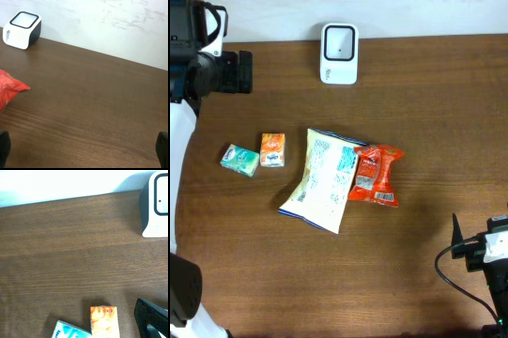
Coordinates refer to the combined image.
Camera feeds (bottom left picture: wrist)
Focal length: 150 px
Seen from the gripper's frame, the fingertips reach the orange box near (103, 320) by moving 3.3 inches to the right, 7.1 inches down and 5.6 inches forward.
